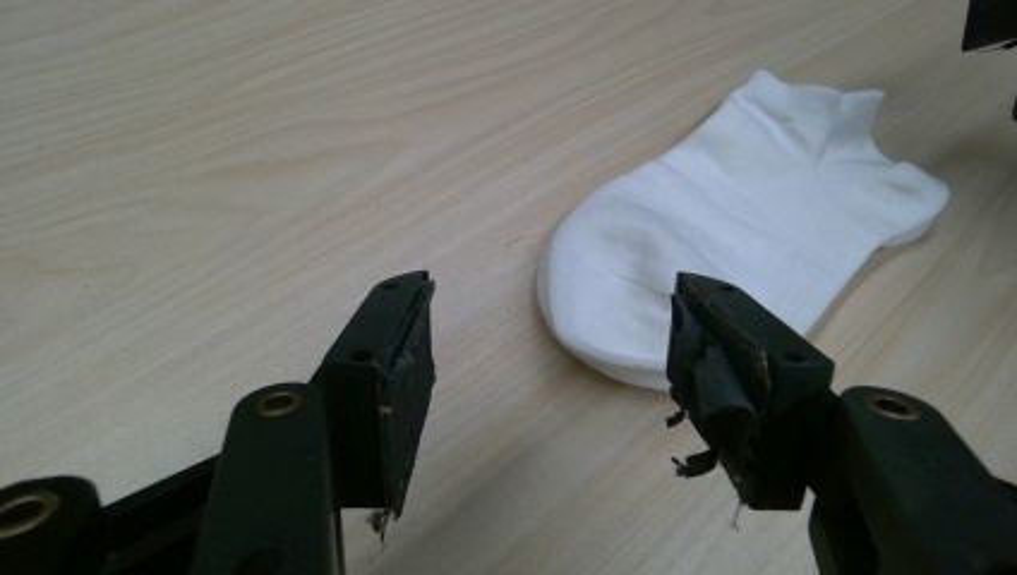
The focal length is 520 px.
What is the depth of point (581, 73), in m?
0.24
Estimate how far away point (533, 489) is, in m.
0.14
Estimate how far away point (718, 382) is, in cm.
7.9
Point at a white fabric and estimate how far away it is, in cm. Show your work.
Location: (763, 209)
Opposite edges: (671, 151), (805, 332)
Apparent span = √((805 − 671)² + (332 − 151)²) = 225 px
Actual span ≈ 8.2 cm
Depth = focal length × actual span / apparent span = 520 × 8.2 / 225 = 19.0 cm
